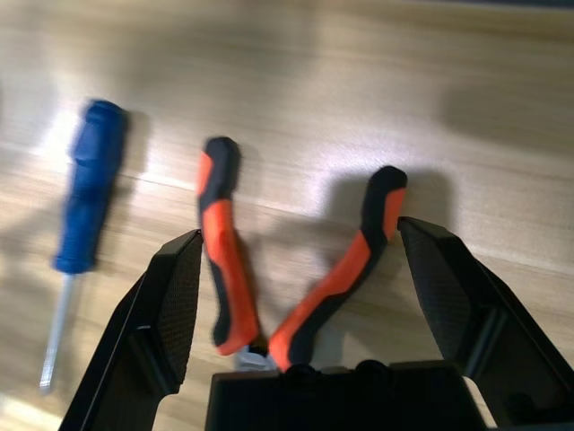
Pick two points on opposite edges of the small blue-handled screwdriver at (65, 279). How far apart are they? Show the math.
Physical span: about 15.9 cm
Edge pixels: (39, 384), (110, 102)
Span in pixels = sqrt((110 - 39)^2 + (384 - 102)^2) = 291 px
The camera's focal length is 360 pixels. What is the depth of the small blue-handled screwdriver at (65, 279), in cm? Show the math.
Depth = focal length * physical span / span in pixels = 360 * 15.9 / 291 = 19.7 cm
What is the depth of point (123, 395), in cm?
7.3
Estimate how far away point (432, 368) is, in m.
0.065
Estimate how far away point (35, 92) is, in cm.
20.9
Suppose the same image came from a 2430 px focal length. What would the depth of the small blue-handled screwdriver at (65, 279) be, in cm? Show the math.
Depth = focal length * physical span / span in pixels = 2430 * 15.9 / 291 = 132.8 cm
